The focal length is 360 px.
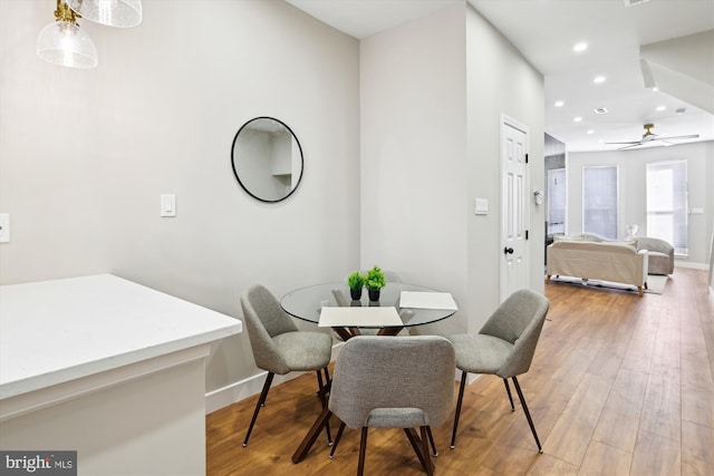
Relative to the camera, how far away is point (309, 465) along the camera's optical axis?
1787mm

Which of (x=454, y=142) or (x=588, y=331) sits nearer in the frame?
(x=454, y=142)

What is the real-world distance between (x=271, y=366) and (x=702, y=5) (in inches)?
158

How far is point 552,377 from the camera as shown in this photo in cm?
282

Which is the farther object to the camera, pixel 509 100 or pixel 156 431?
pixel 509 100

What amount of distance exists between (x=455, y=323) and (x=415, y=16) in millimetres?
2403

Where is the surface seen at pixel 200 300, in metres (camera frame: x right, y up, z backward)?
(-0.97, -0.39, -2.24)

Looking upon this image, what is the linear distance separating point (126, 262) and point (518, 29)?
11.2ft

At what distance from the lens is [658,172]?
8570 mm

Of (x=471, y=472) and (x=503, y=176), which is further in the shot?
(x=503, y=176)

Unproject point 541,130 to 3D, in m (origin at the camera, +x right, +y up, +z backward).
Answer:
(2.06, 1.20, -4.03)

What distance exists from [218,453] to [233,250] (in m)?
1.17

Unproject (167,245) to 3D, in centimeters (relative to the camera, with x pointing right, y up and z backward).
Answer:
(-110, -5, -209)

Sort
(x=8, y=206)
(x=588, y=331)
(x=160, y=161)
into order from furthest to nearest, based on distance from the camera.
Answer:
1. (x=588, y=331)
2. (x=160, y=161)
3. (x=8, y=206)

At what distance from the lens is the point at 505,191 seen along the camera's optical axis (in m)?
3.20

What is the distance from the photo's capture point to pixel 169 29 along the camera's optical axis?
2059mm

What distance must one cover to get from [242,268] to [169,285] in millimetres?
479

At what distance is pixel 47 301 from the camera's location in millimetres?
1308

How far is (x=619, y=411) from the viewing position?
2287mm

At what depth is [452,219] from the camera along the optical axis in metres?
2.71

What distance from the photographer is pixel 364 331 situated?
7.31 ft

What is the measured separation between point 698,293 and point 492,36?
554 cm

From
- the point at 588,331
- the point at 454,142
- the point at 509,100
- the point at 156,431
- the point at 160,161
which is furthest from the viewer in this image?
the point at 588,331
